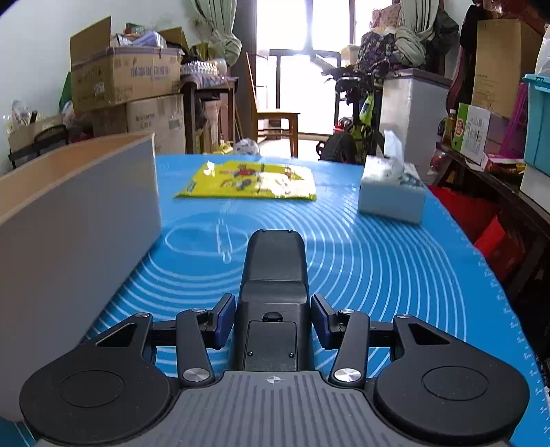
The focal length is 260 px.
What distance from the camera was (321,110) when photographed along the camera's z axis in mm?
2894

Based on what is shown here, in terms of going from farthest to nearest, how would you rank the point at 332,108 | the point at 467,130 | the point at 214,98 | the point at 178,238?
the point at 332,108 > the point at 214,98 > the point at 467,130 > the point at 178,238

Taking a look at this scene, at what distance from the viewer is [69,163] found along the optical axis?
261 millimetres

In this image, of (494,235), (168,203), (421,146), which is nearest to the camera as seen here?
(168,203)

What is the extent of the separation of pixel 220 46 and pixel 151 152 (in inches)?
71.62

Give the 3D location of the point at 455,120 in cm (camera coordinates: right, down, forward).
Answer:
(81.7, -54.5, 85.2)

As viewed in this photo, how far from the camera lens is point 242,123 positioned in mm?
2036

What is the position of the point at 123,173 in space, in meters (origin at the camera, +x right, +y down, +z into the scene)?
(-0.123, -0.055, 0.180)

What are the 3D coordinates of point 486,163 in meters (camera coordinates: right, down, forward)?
(0.711, -0.261, 0.612)

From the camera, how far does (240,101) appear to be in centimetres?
189.4

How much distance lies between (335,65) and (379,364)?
10.736 feet

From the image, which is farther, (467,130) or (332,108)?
(332,108)

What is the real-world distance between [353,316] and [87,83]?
1.119 meters

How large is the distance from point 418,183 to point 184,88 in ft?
4.005

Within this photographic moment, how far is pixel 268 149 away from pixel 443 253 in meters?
2.281

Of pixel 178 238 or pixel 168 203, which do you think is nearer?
pixel 178 238

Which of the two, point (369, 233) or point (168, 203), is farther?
point (168, 203)

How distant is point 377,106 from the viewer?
5.438ft

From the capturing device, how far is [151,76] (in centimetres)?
82.8

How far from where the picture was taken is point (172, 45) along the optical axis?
2.995 feet

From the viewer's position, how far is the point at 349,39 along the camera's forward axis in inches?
89.10

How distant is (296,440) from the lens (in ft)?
0.125

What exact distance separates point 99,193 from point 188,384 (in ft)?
0.533
